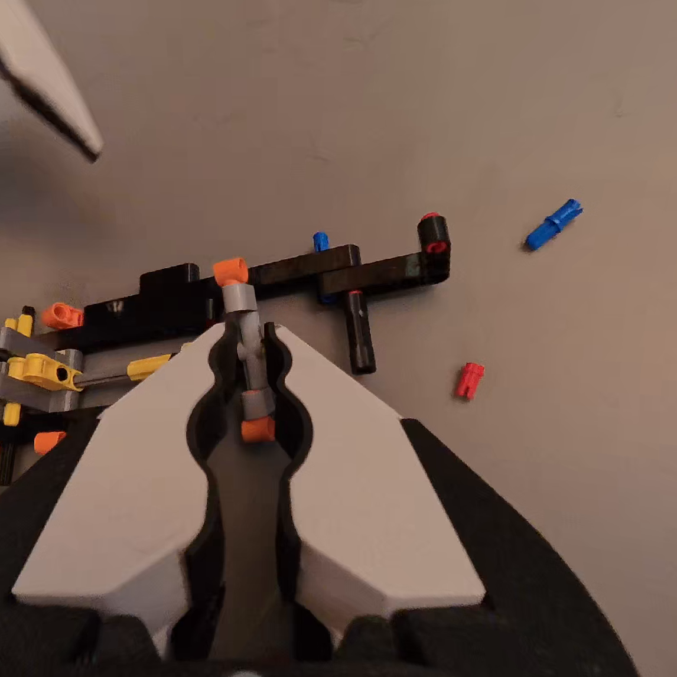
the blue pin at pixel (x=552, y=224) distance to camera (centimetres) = 15.3
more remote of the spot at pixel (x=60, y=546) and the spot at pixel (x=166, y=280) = spot at pixel (x=166, y=280)
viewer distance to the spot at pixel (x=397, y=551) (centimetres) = 7.0
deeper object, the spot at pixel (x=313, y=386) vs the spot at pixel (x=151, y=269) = spot at pixel (x=151, y=269)
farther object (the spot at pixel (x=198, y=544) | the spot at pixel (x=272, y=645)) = spot at pixel (x=272, y=645)
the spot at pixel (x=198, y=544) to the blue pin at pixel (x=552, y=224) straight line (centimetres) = 13.4
